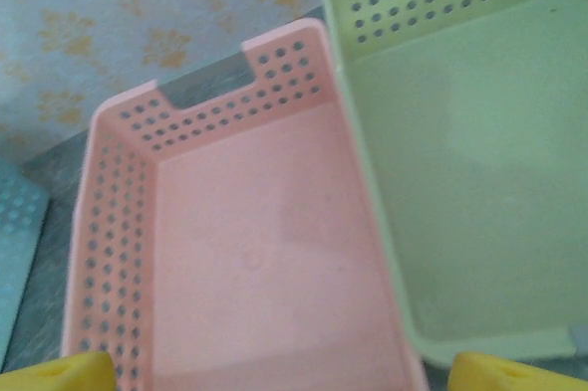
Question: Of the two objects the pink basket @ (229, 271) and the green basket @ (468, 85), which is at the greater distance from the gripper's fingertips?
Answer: green basket

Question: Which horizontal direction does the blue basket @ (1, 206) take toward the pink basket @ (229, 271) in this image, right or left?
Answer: right

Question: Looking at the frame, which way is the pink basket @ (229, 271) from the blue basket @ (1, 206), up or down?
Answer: down

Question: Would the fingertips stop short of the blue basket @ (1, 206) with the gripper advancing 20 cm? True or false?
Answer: True

